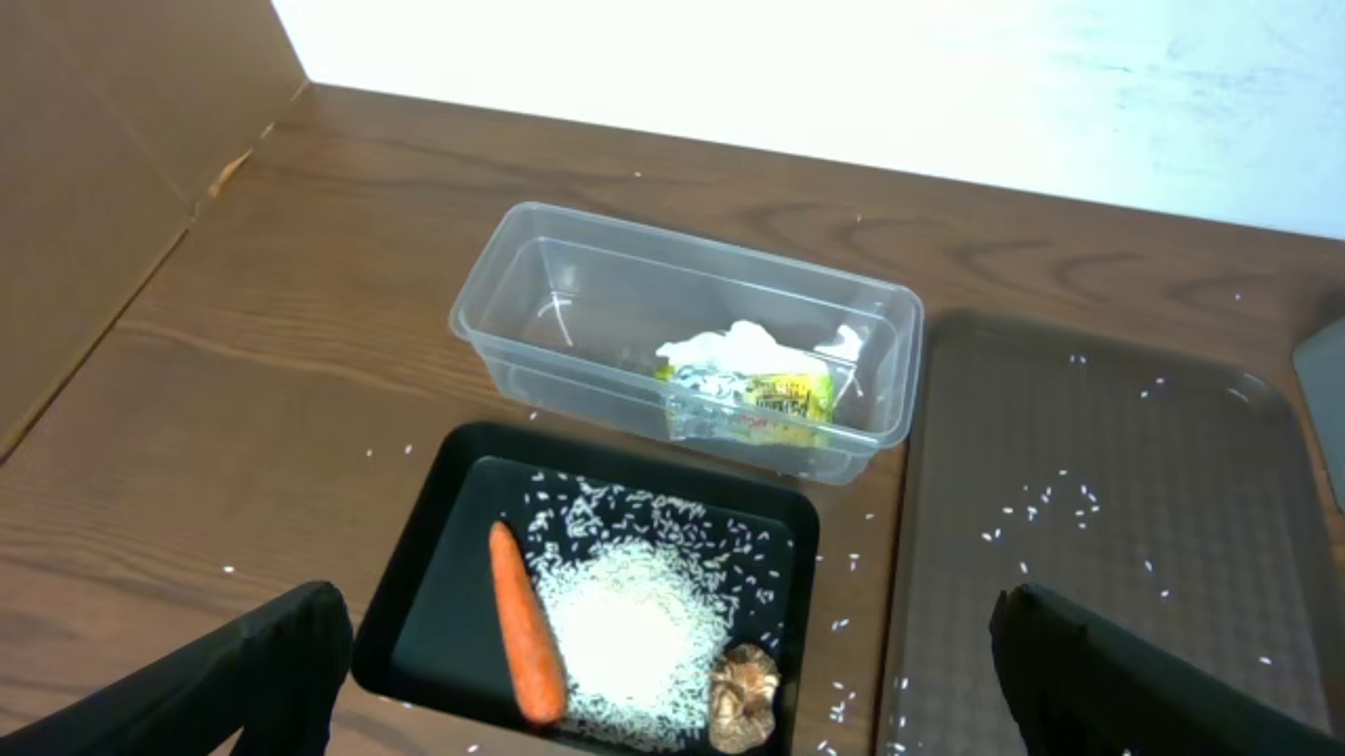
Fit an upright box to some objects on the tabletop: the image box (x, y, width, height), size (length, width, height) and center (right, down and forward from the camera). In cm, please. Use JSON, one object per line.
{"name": "clear plastic container", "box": [450, 204, 473, 281], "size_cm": [32.3, 14.2, 9.9], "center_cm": [1.0, -2.3, 52.2]}

